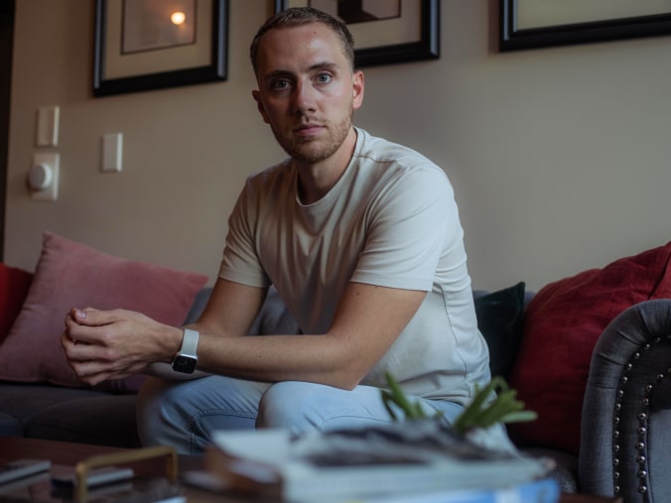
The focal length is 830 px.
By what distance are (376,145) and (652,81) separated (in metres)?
0.79

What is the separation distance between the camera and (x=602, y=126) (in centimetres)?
210

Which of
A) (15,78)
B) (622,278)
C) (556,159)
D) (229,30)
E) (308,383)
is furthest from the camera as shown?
(15,78)

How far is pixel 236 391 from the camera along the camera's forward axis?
1.64 metres

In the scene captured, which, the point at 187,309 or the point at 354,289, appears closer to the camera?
the point at 354,289

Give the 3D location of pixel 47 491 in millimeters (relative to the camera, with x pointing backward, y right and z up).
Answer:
(-903, -316, -263)

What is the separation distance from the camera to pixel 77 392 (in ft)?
7.41

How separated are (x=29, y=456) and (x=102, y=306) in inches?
45.9

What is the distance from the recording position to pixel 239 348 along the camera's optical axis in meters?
1.42

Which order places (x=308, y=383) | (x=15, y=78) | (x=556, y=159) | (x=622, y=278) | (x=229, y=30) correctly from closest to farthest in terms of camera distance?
(x=308, y=383)
(x=622, y=278)
(x=556, y=159)
(x=229, y=30)
(x=15, y=78)

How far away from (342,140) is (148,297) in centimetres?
98

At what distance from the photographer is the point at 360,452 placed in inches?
25.8

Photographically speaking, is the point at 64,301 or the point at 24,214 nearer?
the point at 64,301

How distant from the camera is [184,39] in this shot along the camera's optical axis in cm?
274

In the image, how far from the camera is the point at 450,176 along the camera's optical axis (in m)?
2.27

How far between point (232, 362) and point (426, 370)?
372mm

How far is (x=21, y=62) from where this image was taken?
3179 millimetres

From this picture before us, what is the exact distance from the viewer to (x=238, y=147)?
2642mm

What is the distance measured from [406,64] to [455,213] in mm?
862

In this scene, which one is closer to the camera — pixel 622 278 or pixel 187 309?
pixel 622 278

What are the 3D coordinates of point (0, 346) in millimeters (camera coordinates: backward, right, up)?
(-2448, -997, -284)

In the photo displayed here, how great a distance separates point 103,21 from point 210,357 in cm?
190

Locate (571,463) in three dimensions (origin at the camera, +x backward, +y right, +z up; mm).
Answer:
(-1495, 423, -381)
